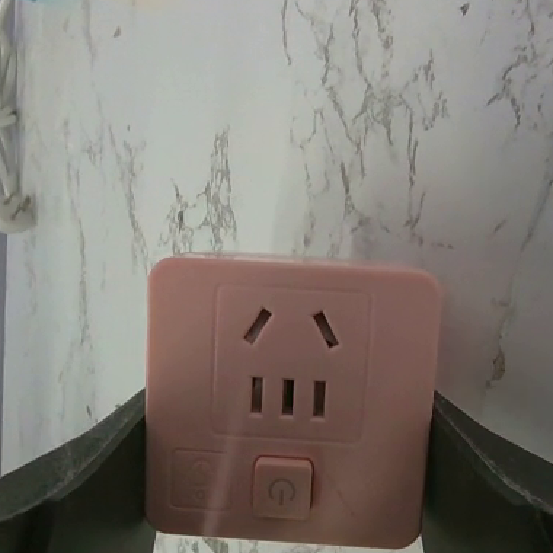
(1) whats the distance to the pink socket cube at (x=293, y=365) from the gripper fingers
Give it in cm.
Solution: The Euclidean distance from the gripper fingertips to the pink socket cube at (x=293, y=365) is 3.7 cm.
